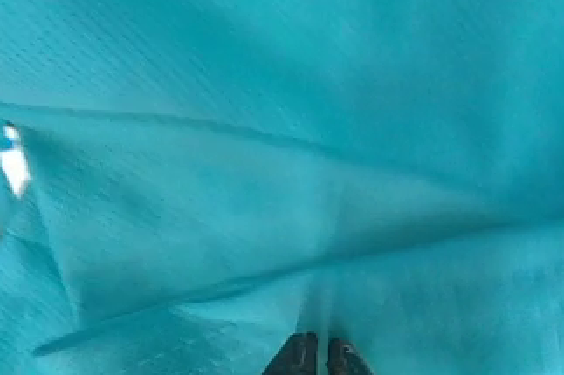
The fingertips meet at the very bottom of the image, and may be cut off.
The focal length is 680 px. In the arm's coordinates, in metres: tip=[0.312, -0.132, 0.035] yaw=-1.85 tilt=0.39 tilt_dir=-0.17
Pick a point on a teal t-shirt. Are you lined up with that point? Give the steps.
Teal t-shirt: pixel (433, 54)
Where the gripper would land: (322, 357)
Offset right in the picture ≈ 0.020 m
Offset up in the picture ≈ 0.064 m
Picture right, in the arm's axes = (cos(yaw), sin(yaw)) = (cos(-1.85), sin(-1.85)) = (-0.276, -0.961)
Picture up, in the arm's axes = (-sin(yaw), cos(yaw)) = (0.961, -0.276)
Move = offset right · picture right + offset up · picture up = 0.020 · (-0.276, -0.961) + 0.064 · (0.961, -0.276) = (0.056, -0.037) m
New position = tip + move = (0.312, -0.132) + (0.056, -0.037) = (0.368, -0.169) m
Length of the move = √(0.056² + (-0.037)²) = 0.067 m
Lined up (within 0.02 m)? 0.067 ≥ 0.02, so no
